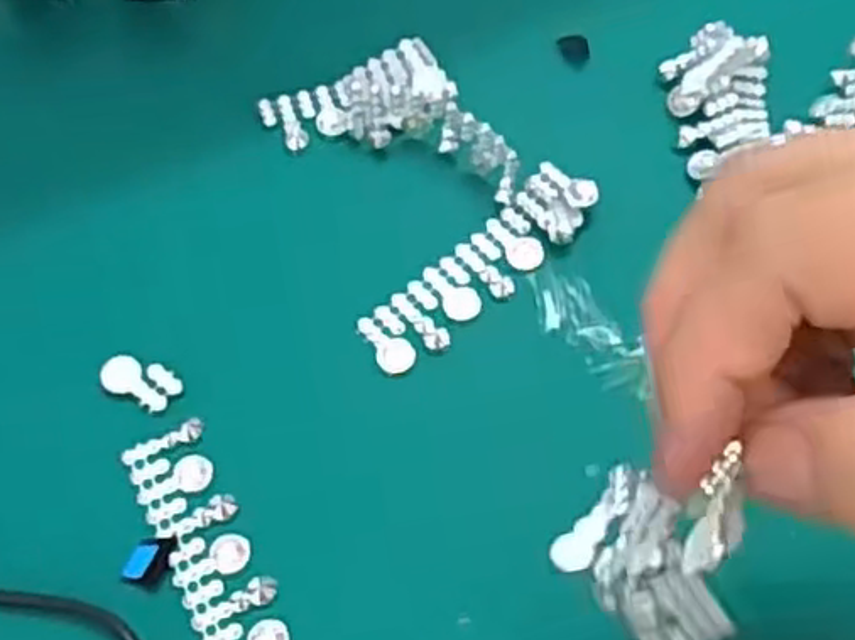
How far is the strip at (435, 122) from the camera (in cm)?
31.5
